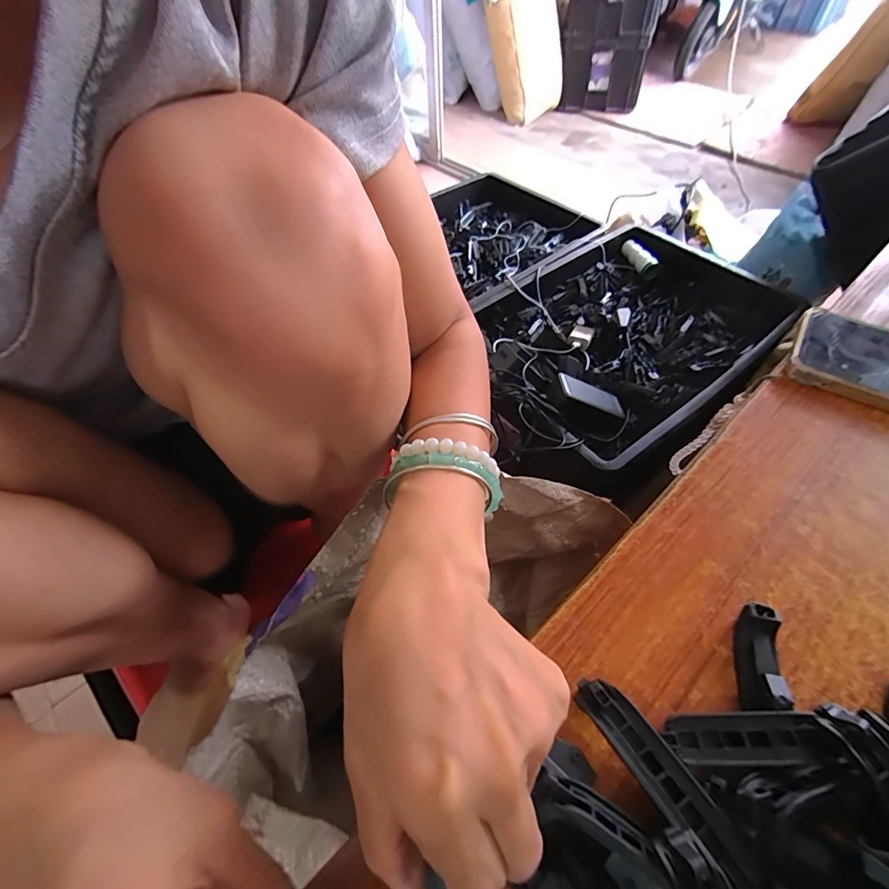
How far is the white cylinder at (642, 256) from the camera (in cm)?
96.2
